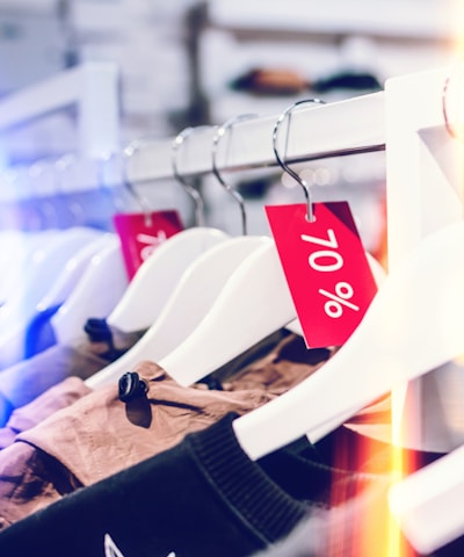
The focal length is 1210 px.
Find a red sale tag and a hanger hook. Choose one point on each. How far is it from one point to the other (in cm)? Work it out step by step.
Red sale tag: pixel (324, 269), depth ≈ 87.8 cm
Hanger hook: pixel (282, 159), depth ≈ 90.2 cm
Gap across the image ≈ 8.7 cm
Depth gap = 90.2 - 87.8 = 2.4 cm
Distance = √(gap across the image² + depth gap²) = √(8.7² + 2.4²) = 9.0 cm
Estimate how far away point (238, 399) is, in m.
0.832
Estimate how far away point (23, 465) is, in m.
0.803
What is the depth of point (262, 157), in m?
0.937
